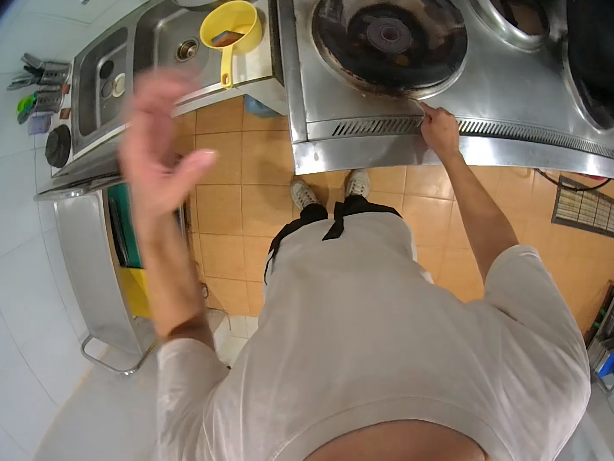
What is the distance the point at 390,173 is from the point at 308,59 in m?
0.92

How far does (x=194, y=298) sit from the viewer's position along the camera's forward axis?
0.34 meters

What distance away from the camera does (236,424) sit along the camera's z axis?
6.66 inches

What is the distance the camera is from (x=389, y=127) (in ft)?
1.95

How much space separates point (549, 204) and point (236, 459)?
2.01 metres

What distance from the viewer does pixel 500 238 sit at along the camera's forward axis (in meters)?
0.35

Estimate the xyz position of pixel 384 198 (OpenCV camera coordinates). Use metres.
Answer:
(0.411, -0.173, 1.356)

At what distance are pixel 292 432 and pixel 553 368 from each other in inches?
8.66

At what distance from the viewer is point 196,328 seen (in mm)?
353

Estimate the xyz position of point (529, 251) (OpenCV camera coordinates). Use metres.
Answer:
(0.294, 0.021, 0.257)

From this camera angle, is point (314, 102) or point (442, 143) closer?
point (442, 143)

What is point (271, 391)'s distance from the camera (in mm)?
186

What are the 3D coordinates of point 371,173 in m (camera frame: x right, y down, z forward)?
(0.333, -0.300, 1.337)

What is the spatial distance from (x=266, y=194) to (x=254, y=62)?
882 mm

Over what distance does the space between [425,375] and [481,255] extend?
0.32 meters

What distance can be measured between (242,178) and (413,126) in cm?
107.1

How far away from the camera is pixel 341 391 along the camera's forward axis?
168 millimetres

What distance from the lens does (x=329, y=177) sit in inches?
55.58

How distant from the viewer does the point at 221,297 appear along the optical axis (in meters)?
1.71
